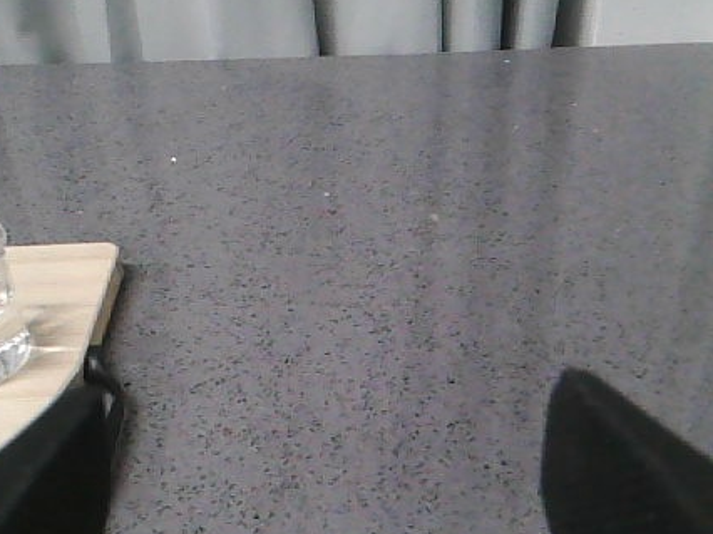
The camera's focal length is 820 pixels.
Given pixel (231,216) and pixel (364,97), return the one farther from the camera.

That would be pixel (364,97).

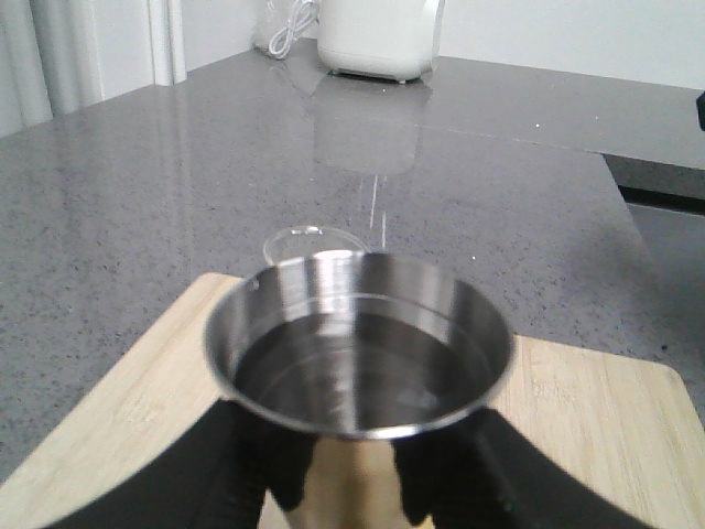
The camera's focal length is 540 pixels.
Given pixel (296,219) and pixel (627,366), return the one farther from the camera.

That would be pixel (296,219).

